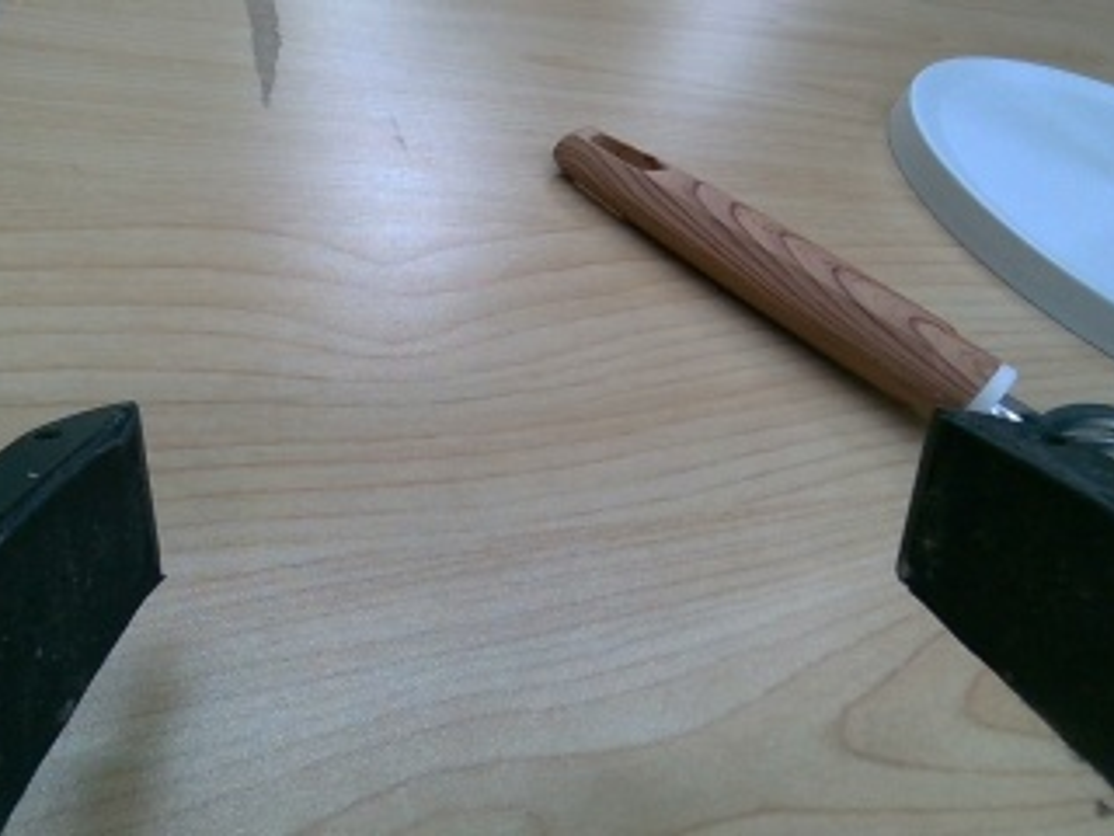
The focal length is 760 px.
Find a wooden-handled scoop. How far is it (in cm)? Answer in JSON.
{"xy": [795, 283], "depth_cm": 17.7}
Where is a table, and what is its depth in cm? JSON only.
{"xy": [443, 524], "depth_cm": 13.4}
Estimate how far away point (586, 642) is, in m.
0.12
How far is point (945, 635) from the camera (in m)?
0.14
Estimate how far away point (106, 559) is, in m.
0.08
